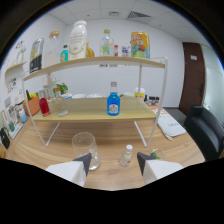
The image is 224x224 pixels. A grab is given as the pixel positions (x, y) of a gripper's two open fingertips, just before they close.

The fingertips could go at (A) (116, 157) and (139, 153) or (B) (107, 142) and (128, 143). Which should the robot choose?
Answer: A

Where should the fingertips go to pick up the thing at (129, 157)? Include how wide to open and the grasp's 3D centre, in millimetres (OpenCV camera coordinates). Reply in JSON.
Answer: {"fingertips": [[116, 154], [138, 153]], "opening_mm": 72, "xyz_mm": [48, 127, 244]}

